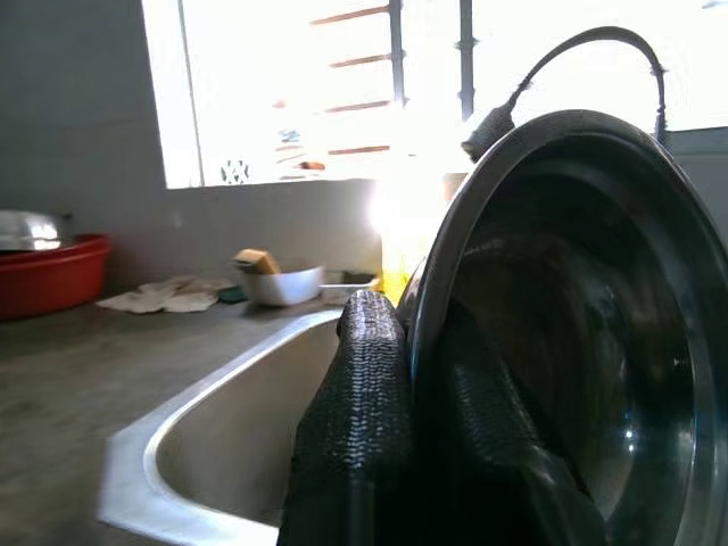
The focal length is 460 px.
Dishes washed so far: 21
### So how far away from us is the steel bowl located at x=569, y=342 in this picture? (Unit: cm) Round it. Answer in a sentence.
The distance from the camera to the steel bowl located at x=569, y=342 comes out to 17 cm.

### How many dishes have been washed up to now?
So far, 21 dishes have been washed.

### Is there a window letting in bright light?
Yes, bright light is coming in through a window above the counter.

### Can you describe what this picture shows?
A dark gripper holds a shiny metal bowl-like vessel beside a sink, with a red tub, a crumpled cloth and a small white bowl on the grey counter behind it.

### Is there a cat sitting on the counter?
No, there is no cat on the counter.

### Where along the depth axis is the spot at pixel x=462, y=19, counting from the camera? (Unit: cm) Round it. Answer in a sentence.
The spot at pixel x=462, y=19 sits 76 cm from the camera.

